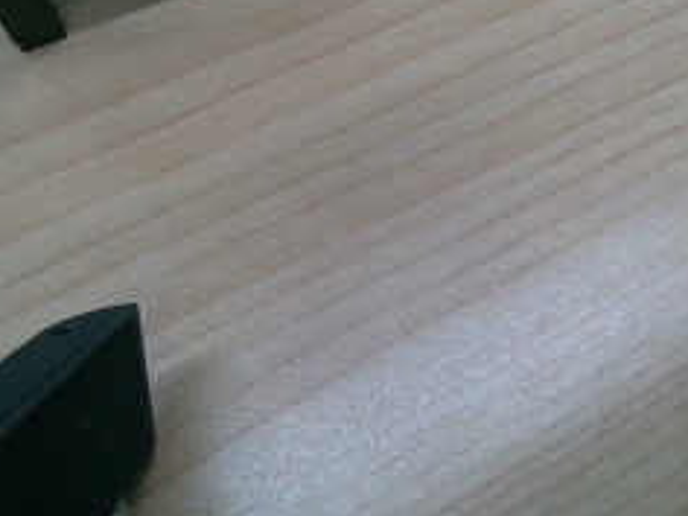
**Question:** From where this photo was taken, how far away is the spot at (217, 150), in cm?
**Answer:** 13.7 cm

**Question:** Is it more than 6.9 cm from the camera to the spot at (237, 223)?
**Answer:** Yes

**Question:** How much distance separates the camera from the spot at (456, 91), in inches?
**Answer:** 5.6 in

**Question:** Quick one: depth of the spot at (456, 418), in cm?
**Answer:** 10.4 cm

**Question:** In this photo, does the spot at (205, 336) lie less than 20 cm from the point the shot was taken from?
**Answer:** Yes

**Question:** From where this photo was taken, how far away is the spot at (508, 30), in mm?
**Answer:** 151 mm

